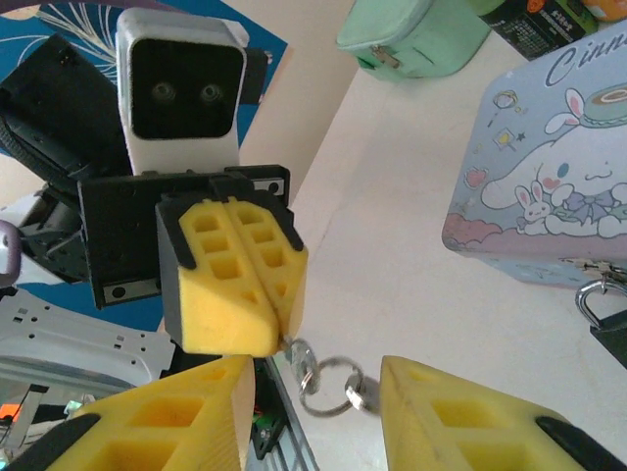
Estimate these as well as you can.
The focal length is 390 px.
How far is the padlock seen at 600,306 from where the picture was taken? I need it in meters. Return JSON. -> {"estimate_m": 0.223}
How far off is the surface at 325,34 from whoever took this picture? I need it in meters. Return JSON. -> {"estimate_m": 0.763}
Okay, the keys seen at 328,378 versus the surface at 192,359: which one's closer to the camera? Return JSON. -> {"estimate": "keys seen at 328,378"}
Pick the farther one: the surface at 364,263 or the light-blue tin seen at 549,186. Return JSON. -> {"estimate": "surface at 364,263"}
Who's farther from the camera here, the surface at 440,253 or the surface at 26,249? Return JSON. -> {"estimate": "surface at 440,253"}
Which sits closer to the camera, the surface at 387,324 or the surface at 609,317, in this frame? Return JSON. -> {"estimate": "surface at 609,317"}
